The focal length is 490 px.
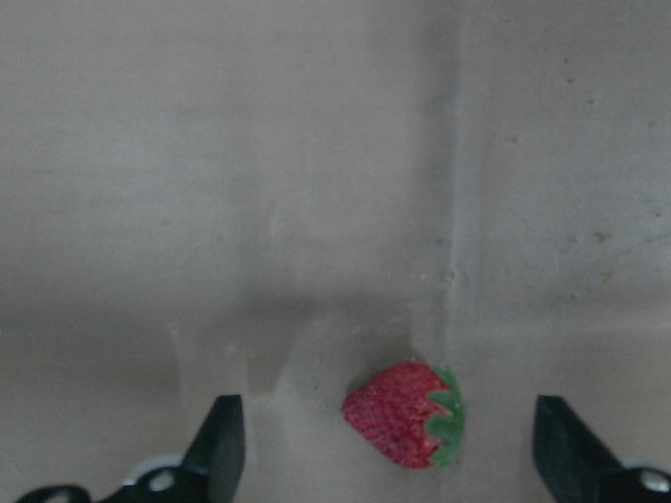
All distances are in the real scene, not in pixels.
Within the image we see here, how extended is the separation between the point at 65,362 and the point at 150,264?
1.63 inches

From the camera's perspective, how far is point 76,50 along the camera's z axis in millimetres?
131

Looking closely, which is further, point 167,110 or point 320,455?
point 320,455

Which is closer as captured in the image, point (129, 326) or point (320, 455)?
point (129, 326)

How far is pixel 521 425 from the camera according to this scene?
181 mm

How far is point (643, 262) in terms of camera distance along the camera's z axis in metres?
0.17

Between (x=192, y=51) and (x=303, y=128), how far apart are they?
3.7 cm

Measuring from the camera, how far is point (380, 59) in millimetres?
142

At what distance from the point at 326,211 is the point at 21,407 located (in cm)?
11.4

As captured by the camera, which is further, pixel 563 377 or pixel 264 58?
pixel 563 377

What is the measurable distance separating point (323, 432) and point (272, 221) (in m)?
0.08

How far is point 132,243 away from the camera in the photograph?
0.479 feet

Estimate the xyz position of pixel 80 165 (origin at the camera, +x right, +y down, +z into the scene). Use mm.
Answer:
(-75, -24, 139)

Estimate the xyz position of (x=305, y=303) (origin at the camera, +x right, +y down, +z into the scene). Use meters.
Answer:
(-0.013, 0.017, 0.157)

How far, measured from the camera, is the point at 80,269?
146mm

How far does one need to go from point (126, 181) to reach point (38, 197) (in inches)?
0.98

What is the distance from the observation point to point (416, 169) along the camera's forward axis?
0.497 feet

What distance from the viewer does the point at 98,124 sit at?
0.14 m

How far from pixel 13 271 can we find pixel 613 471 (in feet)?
0.54

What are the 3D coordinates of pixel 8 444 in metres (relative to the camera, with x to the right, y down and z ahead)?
(-0.107, 0.062, 0.155)

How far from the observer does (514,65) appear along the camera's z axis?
147mm
